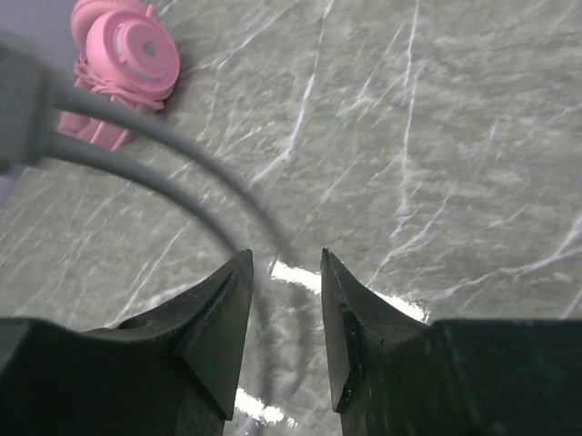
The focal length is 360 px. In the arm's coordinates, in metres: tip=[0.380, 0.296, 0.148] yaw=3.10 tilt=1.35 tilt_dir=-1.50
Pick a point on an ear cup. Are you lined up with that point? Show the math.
Ear cup: pixel (130, 50)
Going straight down, the gripper lands at: (372, 314)
Gap right in the picture: about -0.226 m
Gap up in the picture: about 0.289 m
Picture right, in the arm's axes = (cos(yaw), sin(yaw)) = (cos(3.10), sin(3.10)) = (-0.999, 0.042)
Picture up, in the arm's axes = (-sin(yaw), cos(yaw)) = (-0.042, -0.999)
Move = gap right * picture right + gap up * picture up = -0.226 * (-0.999, 0.042) + 0.289 * (-0.042, -0.999) = (0.214, -0.298) m
Goal = tip + move = (0.380, 0.296) + (0.214, -0.298) = (0.594, -0.002) m
Length of the move = sqrt(0.214^2 + (-0.298)^2) = 0.367 m
Lined up (within 0.02 m)? 0.367 >= 0.02, so no
